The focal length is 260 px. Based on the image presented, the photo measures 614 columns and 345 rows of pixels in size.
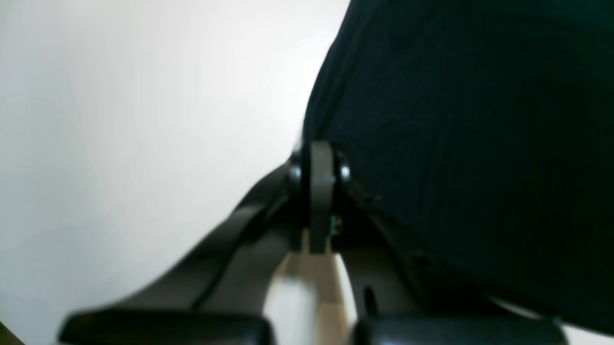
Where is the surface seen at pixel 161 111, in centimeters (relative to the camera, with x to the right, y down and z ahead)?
(-7.7, -3.2, 13.3)

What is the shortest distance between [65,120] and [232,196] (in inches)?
3.86

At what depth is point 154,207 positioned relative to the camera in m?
0.122

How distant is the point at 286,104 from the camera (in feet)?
0.434

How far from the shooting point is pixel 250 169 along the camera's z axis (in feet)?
0.408

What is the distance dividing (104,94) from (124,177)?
48mm

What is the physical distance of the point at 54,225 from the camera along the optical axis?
0.396 ft

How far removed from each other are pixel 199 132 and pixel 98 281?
0.081 m

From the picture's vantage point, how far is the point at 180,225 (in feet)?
0.391

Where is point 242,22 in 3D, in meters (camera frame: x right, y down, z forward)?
(-0.038, -0.085, 0.143)

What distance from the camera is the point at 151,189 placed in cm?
12.4

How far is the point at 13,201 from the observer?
12.3 centimetres

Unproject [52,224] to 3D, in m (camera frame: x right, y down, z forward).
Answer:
(-0.122, 0.023, 0.121)

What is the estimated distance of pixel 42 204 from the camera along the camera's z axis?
123 mm

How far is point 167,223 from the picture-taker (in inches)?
4.71

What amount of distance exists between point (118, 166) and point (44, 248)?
0.049 metres

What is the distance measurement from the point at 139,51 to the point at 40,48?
5.9 cm

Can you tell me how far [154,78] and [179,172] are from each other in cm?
5.5
